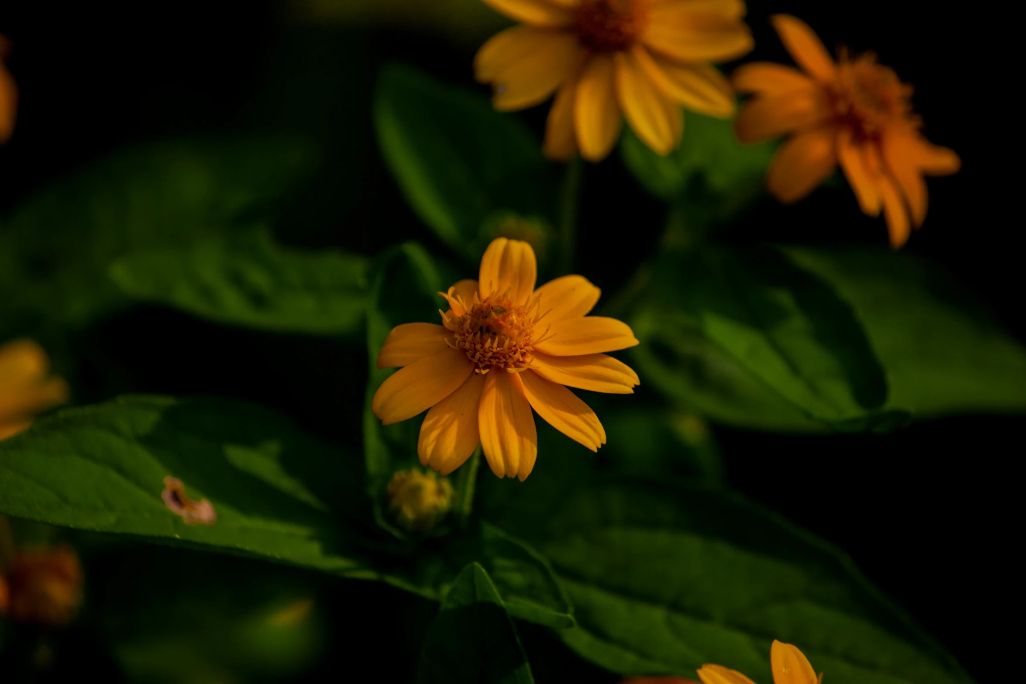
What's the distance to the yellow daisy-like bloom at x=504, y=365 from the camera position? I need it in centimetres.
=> approx. 11.6 cm
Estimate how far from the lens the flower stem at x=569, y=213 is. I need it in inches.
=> approx. 5.9 in
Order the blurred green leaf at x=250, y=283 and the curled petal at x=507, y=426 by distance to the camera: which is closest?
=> the curled petal
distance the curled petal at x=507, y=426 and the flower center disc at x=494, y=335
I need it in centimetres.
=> approx. 1.0 cm
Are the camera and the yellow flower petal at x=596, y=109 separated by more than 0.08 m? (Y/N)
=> Y
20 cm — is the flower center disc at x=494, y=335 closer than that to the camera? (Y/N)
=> Y
